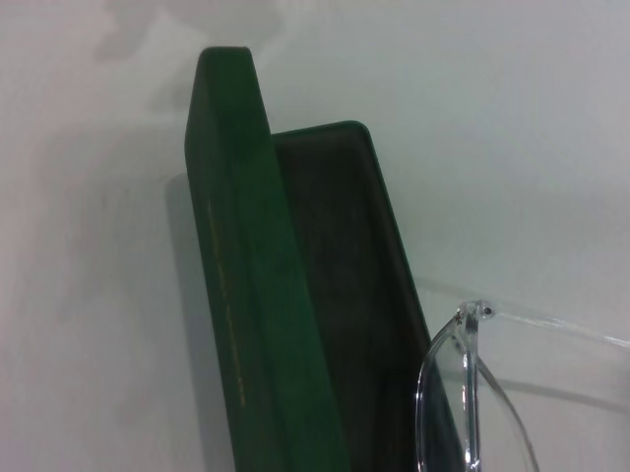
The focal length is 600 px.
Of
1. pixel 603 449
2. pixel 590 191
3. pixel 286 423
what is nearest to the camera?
pixel 286 423

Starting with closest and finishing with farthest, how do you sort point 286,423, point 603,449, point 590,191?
point 286,423 → point 603,449 → point 590,191

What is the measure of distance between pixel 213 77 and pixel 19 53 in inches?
5.94

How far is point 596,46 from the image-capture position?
0.30 meters

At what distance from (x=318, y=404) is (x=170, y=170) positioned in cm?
14.8

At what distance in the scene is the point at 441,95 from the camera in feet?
0.94

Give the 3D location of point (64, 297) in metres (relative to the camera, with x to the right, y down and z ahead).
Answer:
(-0.099, 0.024, 0.244)

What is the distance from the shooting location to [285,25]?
0.30m

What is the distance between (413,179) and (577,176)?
73mm

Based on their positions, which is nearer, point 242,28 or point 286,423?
point 286,423

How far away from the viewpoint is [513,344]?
24.3cm

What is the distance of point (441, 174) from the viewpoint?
10.62 inches

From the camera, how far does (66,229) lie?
25.6 centimetres

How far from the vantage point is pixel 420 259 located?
0.834 ft

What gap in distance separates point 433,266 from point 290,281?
0.335 feet

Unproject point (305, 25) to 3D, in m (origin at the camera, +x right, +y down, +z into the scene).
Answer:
(-0.001, -0.107, 0.302)

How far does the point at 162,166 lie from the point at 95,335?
79 millimetres

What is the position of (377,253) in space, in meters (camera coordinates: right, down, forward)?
(0.028, 0.006, 0.241)

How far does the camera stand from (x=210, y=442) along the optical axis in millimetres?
224

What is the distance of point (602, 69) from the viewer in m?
0.29

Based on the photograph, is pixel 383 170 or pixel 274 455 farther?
pixel 383 170

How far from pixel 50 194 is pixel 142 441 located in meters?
0.11

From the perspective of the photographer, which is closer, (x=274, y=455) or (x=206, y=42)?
(x=274, y=455)
